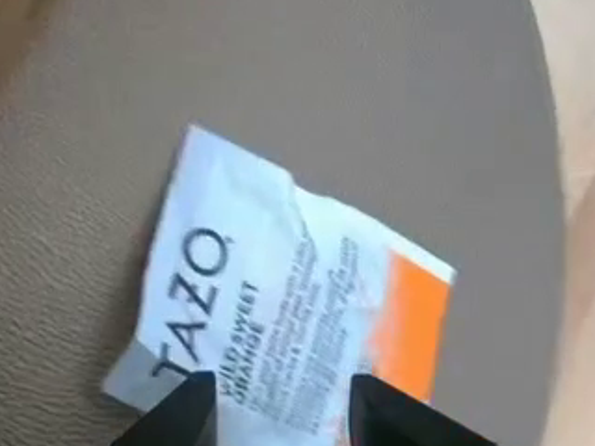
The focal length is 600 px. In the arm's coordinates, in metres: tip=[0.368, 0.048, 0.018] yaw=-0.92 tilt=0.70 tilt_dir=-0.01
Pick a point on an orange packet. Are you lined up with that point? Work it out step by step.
Orange packet: pixel (287, 341)
Going straight down, the gripper lands at: (241, 407)
Gap right in the image ≈ 0.011 m
Gap up in the image ≈ 0.014 m
Image right, in the arm's axes = (cos(yaw), sin(yaw)) = (cos(-0.92), sin(-0.92)) = (0.606, -0.796)
Image up, in the arm's axes = (-sin(yaw), cos(yaw)) = (0.796, 0.606)
Move = gap right × image right + gap up × image up = 0.011 × (0.606, -0.796) + 0.014 × (0.796, 0.606) = (0.018, 0.000) m
Goal = tip + move = (0.368, 0.048) + (0.018, 0.000) = (0.386, 0.048) m
Distance to move = √(0.018² + 0.000²) = 0.018 m
Lined up (within 0.02 m)? 0.018 < 0.02, so yes
